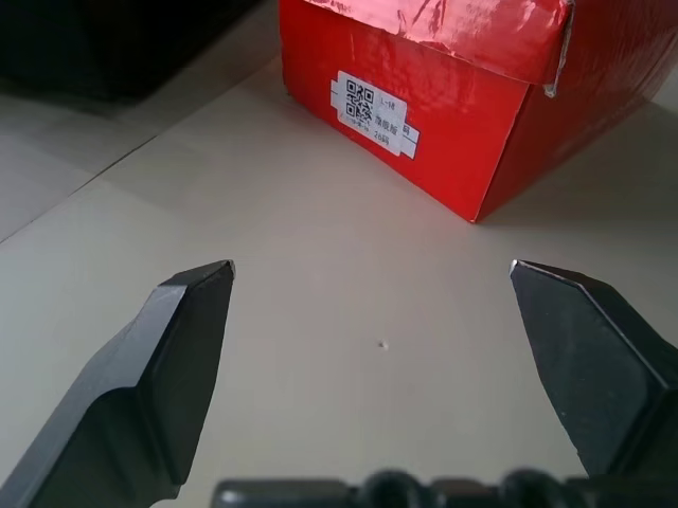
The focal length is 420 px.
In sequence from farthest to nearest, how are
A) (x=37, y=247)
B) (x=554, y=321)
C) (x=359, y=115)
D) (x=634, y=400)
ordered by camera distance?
(x=359, y=115) > (x=37, y=247) > (x=554, y=321) > (x=634, y=400)

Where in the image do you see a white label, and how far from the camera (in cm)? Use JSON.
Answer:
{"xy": [373, 110], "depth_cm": 22.5}

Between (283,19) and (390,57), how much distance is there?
0.277 feet

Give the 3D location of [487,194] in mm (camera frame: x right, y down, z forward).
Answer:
(70, -30, 196)

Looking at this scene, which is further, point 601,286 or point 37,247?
point 37,247

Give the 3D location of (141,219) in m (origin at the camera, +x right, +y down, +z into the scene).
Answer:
(-0.097, -0.019, 0.203)

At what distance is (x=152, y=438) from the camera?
0.064 metres

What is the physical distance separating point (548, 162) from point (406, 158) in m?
0.077

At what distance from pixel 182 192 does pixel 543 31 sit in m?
0.175

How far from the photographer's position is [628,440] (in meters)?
0.064

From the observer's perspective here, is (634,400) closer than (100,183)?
Yes

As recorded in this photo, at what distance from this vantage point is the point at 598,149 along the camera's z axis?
0.822 feet

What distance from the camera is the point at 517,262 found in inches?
3.94

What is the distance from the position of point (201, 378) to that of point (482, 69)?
0.156 metres

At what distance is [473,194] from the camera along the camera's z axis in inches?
7.92

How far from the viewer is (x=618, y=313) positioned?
6.9 cm

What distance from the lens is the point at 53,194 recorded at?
0.214 m

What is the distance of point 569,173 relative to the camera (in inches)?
9.32
